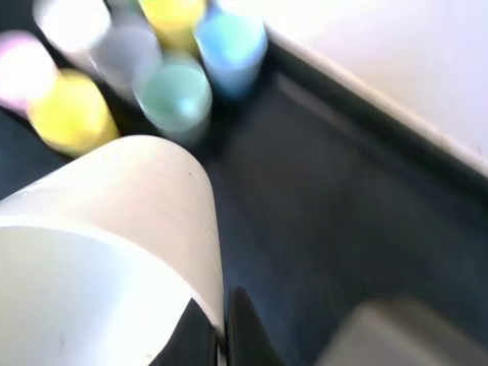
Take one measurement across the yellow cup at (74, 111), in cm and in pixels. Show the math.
Actual span ≈ 7.5 cm
Opposite edges: (38, 133), (101, 96)
Span in pixels = √((101 - 38)² + (133 - 96)²) = 73 px
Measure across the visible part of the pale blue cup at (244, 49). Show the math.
Actual span ≈ 7.1 cm
Opposite edges: (204, 62), (266, 43)
Span in pixels = √((266 - 204)² + (62 - 43)²) = 65 px
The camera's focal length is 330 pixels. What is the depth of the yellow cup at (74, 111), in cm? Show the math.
Distance from the camera = focal length · actual span / span in pixels = 330 · 7.5 / 73 = 33.9 cm
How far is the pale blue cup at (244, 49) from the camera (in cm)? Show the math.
Distance from the camera = focal length · actual span / span in pixels = 330 · 7.1 / 65 = 36.0 cm
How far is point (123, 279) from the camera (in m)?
0.118
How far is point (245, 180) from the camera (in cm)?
41.1
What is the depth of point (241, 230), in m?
0.396
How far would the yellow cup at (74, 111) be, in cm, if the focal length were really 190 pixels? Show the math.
Distance from the camera = focal length · actual span / span in pixels = 190 · 7.5 / 73 = 19.5 cm
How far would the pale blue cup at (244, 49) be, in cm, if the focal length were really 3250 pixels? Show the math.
Distance from the camera = focal length · actual span / span in pixels = 3250 · 7.1 / 65 = 355.0 cm
